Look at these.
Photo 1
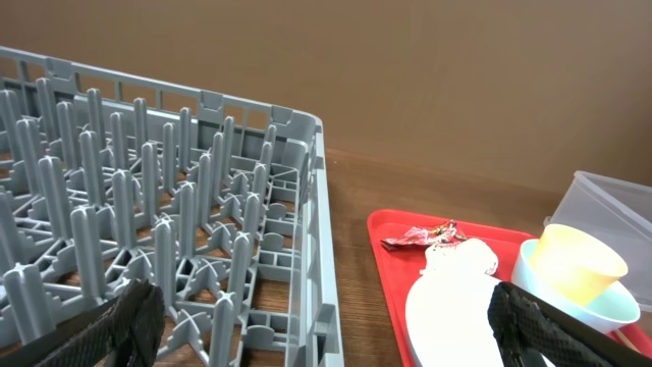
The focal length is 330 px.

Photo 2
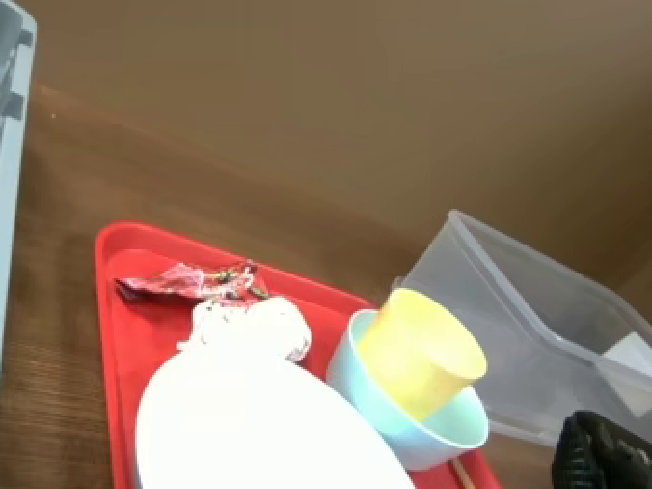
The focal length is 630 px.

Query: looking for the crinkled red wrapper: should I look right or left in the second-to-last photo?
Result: right
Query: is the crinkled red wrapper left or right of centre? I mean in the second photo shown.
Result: left
